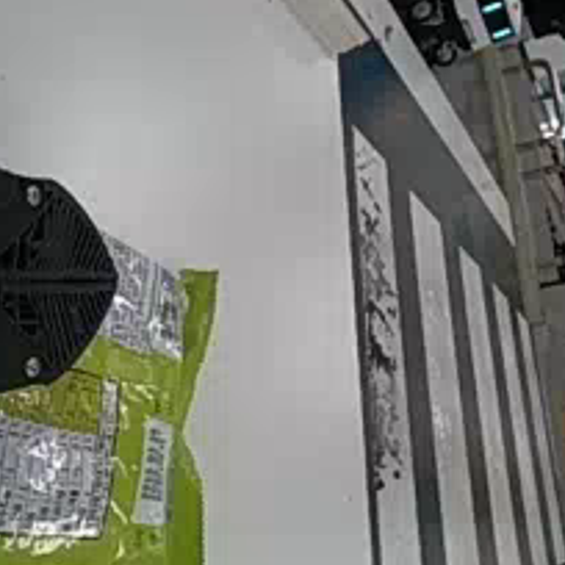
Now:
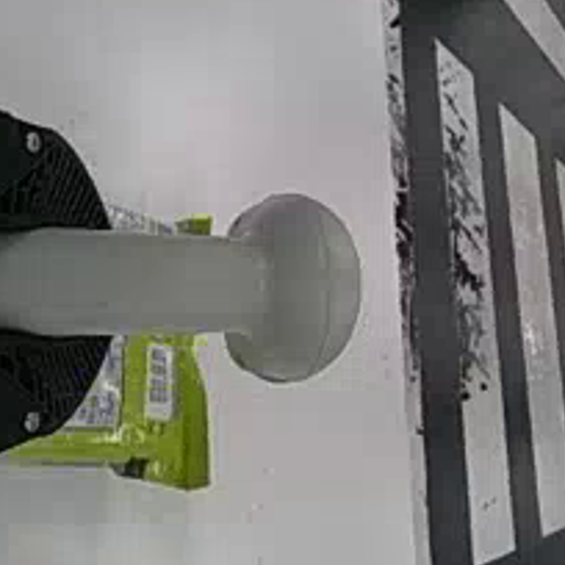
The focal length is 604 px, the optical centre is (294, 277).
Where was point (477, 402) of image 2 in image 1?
[391, 491]
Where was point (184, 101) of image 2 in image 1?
[134, 164]
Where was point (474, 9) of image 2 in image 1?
[388, 103]
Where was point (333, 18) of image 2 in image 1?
[295, 87]
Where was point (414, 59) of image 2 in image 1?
hidden
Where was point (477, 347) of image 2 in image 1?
[391, 433]
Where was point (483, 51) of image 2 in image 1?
[395, 141]
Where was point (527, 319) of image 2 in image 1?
[436, 404]
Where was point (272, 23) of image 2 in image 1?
[235, 85]
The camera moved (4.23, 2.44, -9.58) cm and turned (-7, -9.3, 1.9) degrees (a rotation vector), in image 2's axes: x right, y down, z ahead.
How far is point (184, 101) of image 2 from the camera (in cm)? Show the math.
In image 1: (134, 164)
Lens distortion: small
Corrected for the turn = (134, 164) rotated by (7, 9.3, -1.9) degrees = (228, 94)
Parallax in x = 228 − 184 = 44 px
Pixels from centre = 228 − 294 = -66 px
Depth = (focal length × move right − pixels from centre × move ahead) / parallax = (604 × 4.23 − (-66) × (-9.58)) / 44 = (2554.92 − 632.28) / 44 = 1922.64 / 44 = 43.7 cm
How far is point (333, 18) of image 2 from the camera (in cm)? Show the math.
In image 1: (295, 87)
Lens distortion: small
Corrected for the turn = (295, 87) rotated by (7, 9.3, -1.9) degrees = (388, -3)
Parallax in x = 388 − 333 = 55 px
Pixels from centre = 388 − 294 = 94 px
Depth = (focal length × move right − pixels from centre × move ahead) / parallax = (604 × 4.23 − 94 × (-9.58)) / 55 = (2554.92 − (-900.52)) / 55 = 3455.44 / 55 = 62.8 cm
